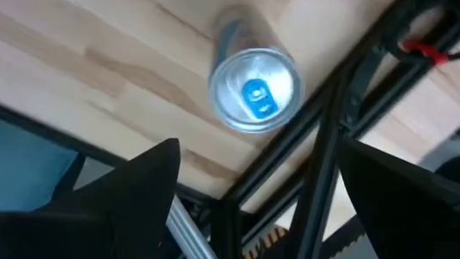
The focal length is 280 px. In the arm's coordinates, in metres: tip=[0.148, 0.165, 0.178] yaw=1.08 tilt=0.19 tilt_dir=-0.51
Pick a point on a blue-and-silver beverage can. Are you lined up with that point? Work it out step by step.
Blue-and-silver beverage can: pixel (256, 88)
Where the gripper would land: (257, 89)
Gap right in the picture ~ 0.000 m
Gap up in the picture ~ 0.001 m
Picture right, in the arm's axes = (cos(yaw), sin(yaw)) = (cos(1.08), sin(1.08)) = (0.471, 0.882)
Picture up, in the arm's axes = (-sin(yaw), cos(yaw)) = (-0.882, 0.471)
Move = gap right * picture right + gap up * picture up = 0.000 * (0.471, 0.882) + 0.001 * (-0.882, 0.471) = (-0.001, 0.000) m
New position = tip + move = (0.148, 0.165) + (-0.001, 0.000) = (0.147, 0.165) m
Distance to move = sqrt((-0.001)**2 + 0.000**2) = 0.001 m
Lined up (within 0.02 m)? 0.001 < 0.02, so yes
